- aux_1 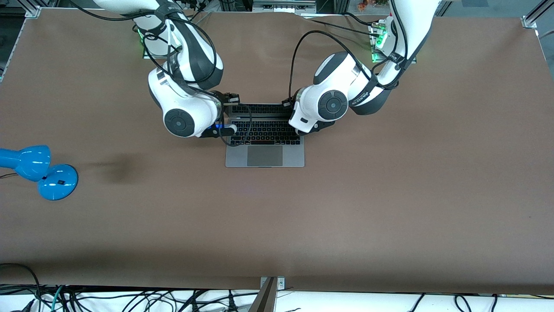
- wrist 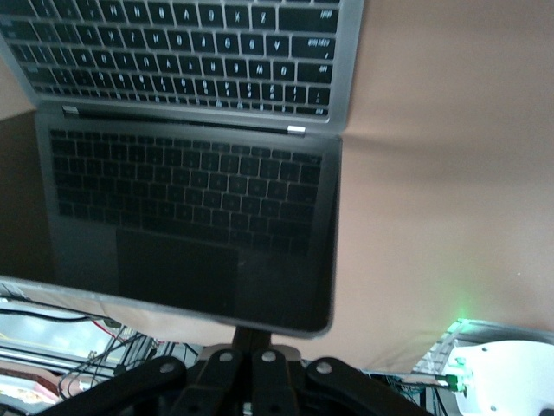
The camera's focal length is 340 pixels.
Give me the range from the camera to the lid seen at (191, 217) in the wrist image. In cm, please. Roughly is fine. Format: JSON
{"estimate_cm": 20}

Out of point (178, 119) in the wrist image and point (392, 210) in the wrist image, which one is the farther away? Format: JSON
{"estimate": "point (392, 210) in the wrist image"}

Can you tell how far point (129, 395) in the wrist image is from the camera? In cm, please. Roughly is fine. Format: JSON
{"estimate_cm": 10}

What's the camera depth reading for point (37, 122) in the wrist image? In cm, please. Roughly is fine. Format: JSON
{"estimate_cm": 30}

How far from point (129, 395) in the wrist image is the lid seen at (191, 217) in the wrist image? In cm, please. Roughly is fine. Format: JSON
{"estimate_cm": 12}

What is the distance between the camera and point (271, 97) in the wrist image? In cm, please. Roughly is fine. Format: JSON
{"estimate_cm": 27}

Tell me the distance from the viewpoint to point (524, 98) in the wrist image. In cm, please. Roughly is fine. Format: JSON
{"estimate_cm": 25}

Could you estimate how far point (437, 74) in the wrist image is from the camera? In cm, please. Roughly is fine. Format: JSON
{"estimate_cm": 25}

